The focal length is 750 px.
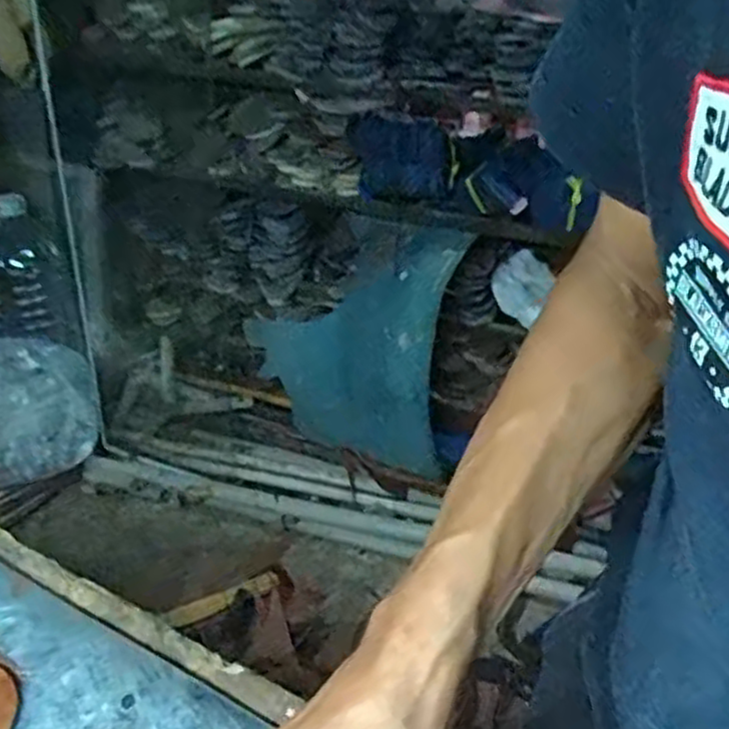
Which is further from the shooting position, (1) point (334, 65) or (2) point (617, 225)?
(1) point (334, 65)

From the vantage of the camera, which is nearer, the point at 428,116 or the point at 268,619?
the point at 428,116

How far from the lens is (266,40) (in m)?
1.386

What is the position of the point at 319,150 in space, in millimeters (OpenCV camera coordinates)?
(-91, -436, 1522)

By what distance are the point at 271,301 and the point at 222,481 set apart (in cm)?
43.6

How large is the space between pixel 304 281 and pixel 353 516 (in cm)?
53.8

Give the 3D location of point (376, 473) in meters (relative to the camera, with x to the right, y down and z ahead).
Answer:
(0.026, 0.243, 1.687)

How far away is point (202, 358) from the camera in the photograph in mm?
1853

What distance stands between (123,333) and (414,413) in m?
0.773

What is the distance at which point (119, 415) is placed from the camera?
6.129 feet

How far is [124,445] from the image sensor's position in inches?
71.71

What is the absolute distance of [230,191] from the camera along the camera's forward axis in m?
1.597

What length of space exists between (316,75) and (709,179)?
4.202ft

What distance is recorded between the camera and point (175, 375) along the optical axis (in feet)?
6.063

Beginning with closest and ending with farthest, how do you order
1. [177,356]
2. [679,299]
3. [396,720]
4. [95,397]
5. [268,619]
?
[679,299]
[396,720]
[268,619]
[95,397]
[177,356]

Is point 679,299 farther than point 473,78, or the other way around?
point 473,78

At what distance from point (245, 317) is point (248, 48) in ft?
2.099

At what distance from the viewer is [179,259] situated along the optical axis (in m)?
1.765

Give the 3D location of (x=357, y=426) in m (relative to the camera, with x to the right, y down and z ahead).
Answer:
(-0.015, 0.136, 1.664)

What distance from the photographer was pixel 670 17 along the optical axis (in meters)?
1.073

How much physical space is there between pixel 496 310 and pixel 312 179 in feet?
1.557

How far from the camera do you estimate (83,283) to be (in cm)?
176.0

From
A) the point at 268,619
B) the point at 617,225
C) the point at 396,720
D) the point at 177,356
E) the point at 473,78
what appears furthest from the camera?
the point at 177,356
